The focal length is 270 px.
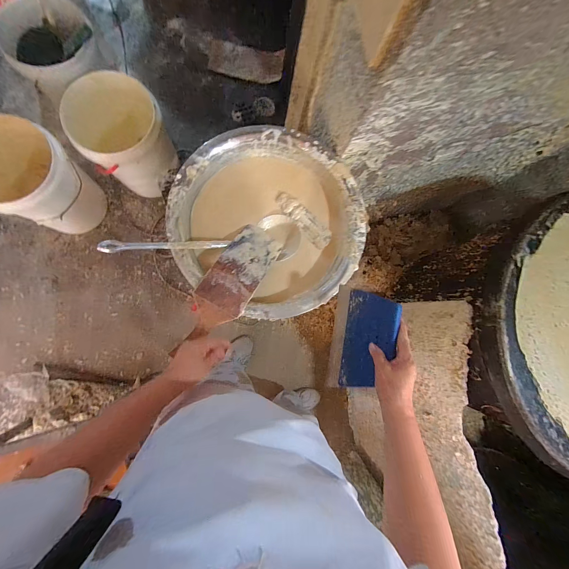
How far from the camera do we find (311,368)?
1.301m

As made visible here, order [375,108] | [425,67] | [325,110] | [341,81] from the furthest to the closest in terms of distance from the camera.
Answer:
[325,110] → [341,81] → [375,108] → [425,67]

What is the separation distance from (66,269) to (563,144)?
1.756m

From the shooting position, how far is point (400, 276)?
41.41 inches

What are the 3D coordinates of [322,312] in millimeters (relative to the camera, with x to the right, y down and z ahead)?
(183, 136, 1287)

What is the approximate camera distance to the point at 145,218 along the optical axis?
3.922 ft

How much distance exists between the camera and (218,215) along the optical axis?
765mm

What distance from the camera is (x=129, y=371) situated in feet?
3.834

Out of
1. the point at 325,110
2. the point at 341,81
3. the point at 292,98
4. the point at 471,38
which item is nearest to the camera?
the point at 471,38

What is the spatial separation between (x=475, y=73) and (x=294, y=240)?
43.0 centimetres

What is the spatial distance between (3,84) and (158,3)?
716 millimetres

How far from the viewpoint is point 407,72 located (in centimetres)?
39.9

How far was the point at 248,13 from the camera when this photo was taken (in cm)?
119.9

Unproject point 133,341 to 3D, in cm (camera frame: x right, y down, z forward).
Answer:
(-67.9, 25.8, 119.6)

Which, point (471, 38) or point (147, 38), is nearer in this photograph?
point (471, 38)

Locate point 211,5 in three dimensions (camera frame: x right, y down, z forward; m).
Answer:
(-0.325, -1.248, 1.186)

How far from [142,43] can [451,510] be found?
199.5 cm

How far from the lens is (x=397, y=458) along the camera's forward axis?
365 mm

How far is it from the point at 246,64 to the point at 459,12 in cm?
124.1

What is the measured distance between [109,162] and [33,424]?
1056 mm

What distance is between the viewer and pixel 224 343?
20.21 inches

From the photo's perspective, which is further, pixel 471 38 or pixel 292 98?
pixel 292 98

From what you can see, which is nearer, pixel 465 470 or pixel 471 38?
pixel 471 38
